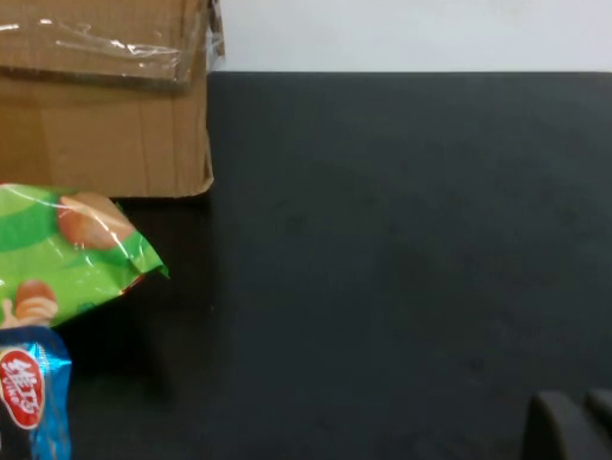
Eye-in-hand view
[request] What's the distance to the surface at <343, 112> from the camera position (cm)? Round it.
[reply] 57
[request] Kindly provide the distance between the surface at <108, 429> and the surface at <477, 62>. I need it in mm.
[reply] 494
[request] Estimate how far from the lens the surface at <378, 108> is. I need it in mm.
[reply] 577
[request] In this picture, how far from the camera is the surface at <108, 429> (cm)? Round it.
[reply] 32
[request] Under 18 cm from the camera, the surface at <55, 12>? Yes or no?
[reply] no
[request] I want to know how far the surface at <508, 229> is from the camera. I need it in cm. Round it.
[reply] 47
